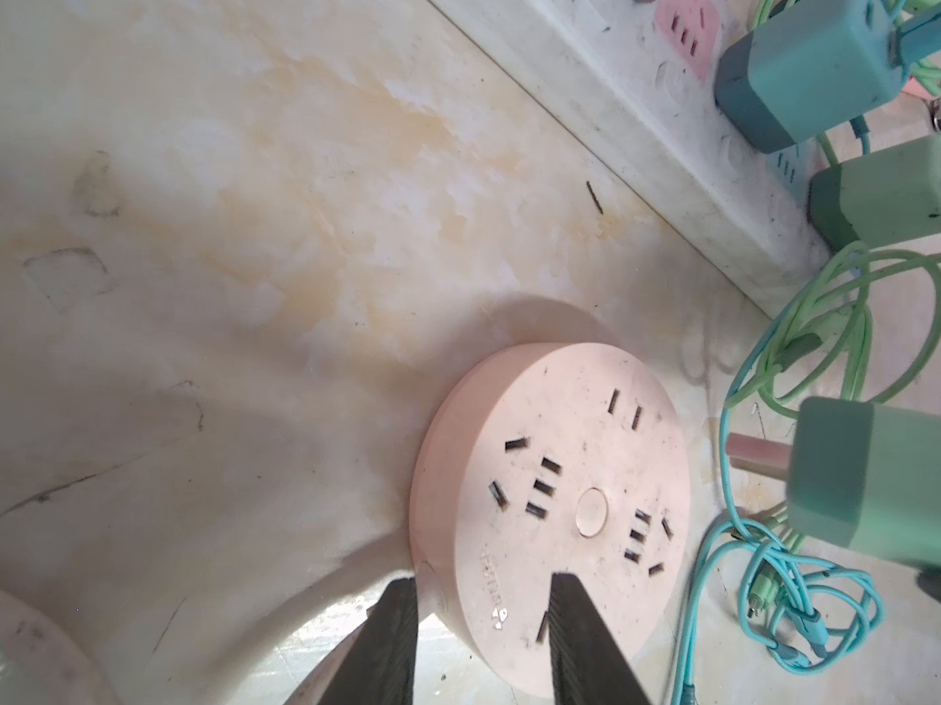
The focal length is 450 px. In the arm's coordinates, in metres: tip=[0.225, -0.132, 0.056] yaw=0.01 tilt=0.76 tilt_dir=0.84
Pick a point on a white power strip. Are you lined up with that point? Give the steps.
White power strip: at (613, 68)
Where the gripper would land if it went straight down: (424, 563)
Gap right in the image ≈ 0.060 m
Gap up in the image ≈ 0.140 m
Image right, in the arm's axes = (cos(yaw), sin(yaw)) = (cos(0.01), sin(0.01)) = (1.000, 0.010)
Image up, in the arm's axes = (-sin(yaw), cos(yaw)) = (-0.010, 1.000)
Move = gap right × image right + gap up × image up = 0.060 × (1.000, 0.010) + 0.140 × (-0.010, 1.000) = (0.059, 0.141) m
Target = tip + move = (0.225, -0.132) + (0.059, 0.141) = (0.284, 0.009) m
Length of the move = √(0.059² + 0.141²) = 0.153 m
Lined up (within 0.02 m)? 0.153 ≥ 0.02, so no
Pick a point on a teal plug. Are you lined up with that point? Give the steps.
Teal plug: at (892, 196)
Where the gripper would land if it went straight down: (424, 563)
Gap right in the image ≈ 0.200 m
Gap up in the image ≈ 0.118 m
Image right, in the arm's axes = (cos(yaw), sin(yaw)) = (cos(0.01), sin(0.01)) = (1.000, 0.010)
Image up, in the arm's axes = (-sin(yaw), cos(yaw)) = (-0.010, 1.000)
Move = gap right × image right + gap up × image up = 0.200 × (1.000, 0.010) + 0.118 × (-0.010, 1.000) = (0.199, 0.120) m
Target = tip + move = (0.225, -0.132) + (0.199, 0.120) = (0.424, -0.012) m
Length of the move = √(0.199² + 0.120²) = 0.232 m
Lined up (within 0.02 m)? 0.232 ≥ 0.02, so no
